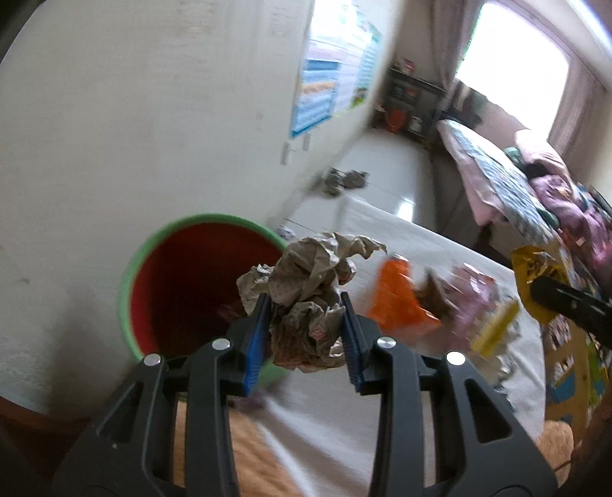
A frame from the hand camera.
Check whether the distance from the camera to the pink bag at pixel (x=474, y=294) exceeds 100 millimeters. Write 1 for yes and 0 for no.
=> 1
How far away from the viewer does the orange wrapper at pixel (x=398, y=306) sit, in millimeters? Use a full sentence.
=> The range from the camera to the orange wrapper at pixel (x=398, y=306) is 270 millimeters.
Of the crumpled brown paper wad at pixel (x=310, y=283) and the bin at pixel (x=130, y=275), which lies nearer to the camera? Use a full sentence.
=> Comparing how far the crumpled brown paper wad at pixel (x=310, y=283) and the bin at pixel (x=130, y=275) are from the camera, the nearer is the crumpled brown paper wad.
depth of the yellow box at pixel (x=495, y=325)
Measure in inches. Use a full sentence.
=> The yellow box at pixel (x=495, y=325) lies at roughly 9 inches from the camera.
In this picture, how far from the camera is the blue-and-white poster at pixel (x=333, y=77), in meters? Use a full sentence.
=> The blue-and-white poster at pixel (x=333, y=77) has a depth from the camera of 0.81 meters.
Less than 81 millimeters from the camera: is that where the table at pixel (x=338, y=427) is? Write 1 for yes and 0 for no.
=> 0
